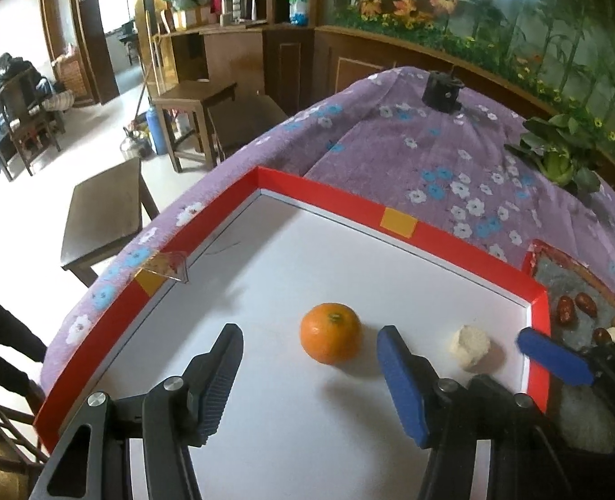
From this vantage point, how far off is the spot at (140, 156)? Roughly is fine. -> ~59 inches
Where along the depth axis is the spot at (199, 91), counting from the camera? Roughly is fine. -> ~43 inches
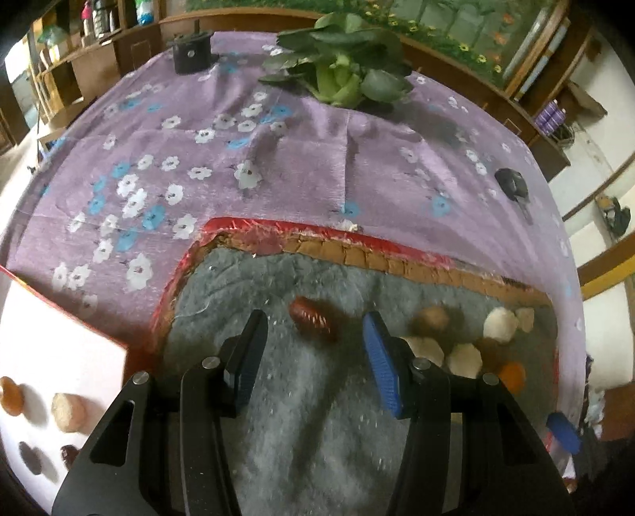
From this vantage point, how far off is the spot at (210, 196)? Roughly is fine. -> ~7 inches
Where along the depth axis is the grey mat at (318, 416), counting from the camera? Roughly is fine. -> ~5 inches
